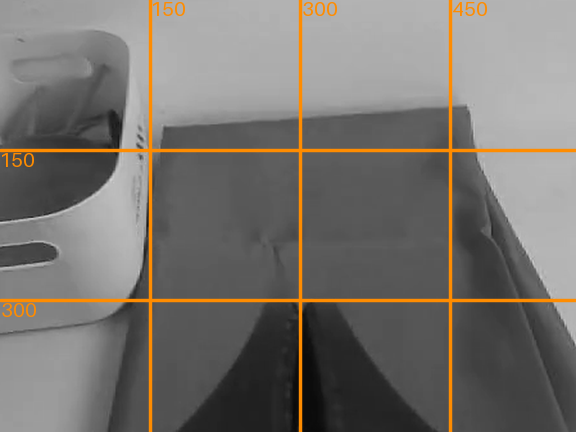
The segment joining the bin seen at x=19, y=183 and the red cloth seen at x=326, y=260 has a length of 27.3 cm.
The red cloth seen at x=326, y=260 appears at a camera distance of 56.1 cm.
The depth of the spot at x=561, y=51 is 61.1 cm.
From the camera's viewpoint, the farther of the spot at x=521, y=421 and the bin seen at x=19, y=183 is the bin seen at x=19, y=183.
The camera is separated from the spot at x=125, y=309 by 55.1 cm.
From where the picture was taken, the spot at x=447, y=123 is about 63.7 cm away.
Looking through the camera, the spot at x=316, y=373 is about 9.2 cm away.
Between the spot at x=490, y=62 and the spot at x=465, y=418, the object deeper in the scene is the spot at x=490, y=62.
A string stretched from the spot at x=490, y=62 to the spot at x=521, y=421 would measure 34.0 cm.
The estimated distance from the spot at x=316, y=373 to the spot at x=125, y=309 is 48.4 cm.
